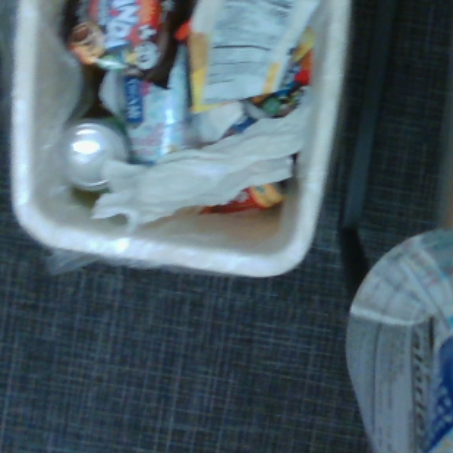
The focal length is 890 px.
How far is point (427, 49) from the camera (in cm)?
107.4
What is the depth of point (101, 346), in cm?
106.8
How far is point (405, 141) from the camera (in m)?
1.085
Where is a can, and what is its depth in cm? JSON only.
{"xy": [94, 141], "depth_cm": 71.1}
